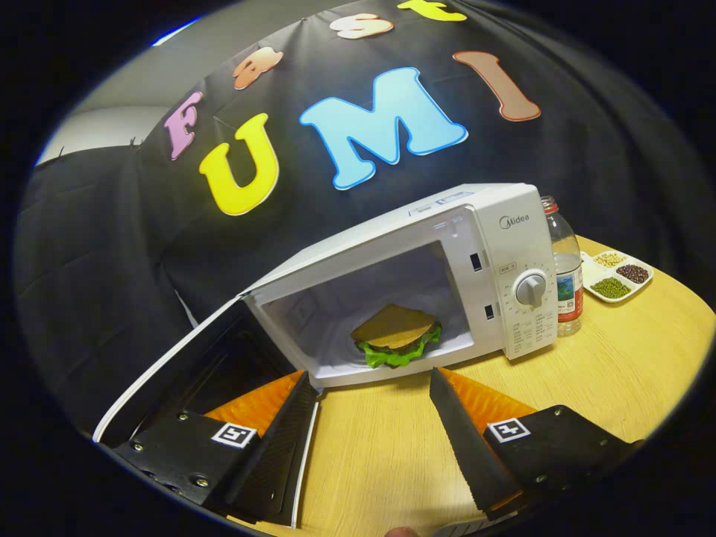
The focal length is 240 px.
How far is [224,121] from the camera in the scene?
585 mm

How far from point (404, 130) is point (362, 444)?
68.3 centimetres

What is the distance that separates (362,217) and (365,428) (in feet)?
1.670

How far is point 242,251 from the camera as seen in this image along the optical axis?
702 millimetres

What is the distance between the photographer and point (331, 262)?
244mm

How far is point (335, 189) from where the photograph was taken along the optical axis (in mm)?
581

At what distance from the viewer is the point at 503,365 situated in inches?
10.57

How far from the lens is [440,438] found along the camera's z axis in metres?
0.203

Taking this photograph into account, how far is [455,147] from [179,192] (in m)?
0.922

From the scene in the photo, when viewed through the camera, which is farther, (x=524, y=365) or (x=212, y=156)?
(x=212, y=156)

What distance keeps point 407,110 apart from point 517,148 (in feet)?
0.912

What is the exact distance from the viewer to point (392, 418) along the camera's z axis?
0.266m

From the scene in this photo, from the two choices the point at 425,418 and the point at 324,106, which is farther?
the point at 324,106

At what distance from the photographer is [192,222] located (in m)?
0.712

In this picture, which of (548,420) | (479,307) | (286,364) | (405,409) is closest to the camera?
(548,420)

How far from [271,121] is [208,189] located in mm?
327

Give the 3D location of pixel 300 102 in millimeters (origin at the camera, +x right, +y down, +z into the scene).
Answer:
(-165, -529, 512)

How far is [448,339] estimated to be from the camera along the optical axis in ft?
1.031

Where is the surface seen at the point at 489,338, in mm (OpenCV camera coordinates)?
(163, 100, 261)

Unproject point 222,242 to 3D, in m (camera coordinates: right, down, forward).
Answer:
(-0.442, -0.100, 0.708)

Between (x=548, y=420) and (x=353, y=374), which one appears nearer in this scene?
(x=548, y=420)

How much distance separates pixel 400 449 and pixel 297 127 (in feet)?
2.588

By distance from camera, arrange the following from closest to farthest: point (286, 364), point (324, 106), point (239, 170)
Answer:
point (286, 364) < point (324, 106) < point (239, 170)
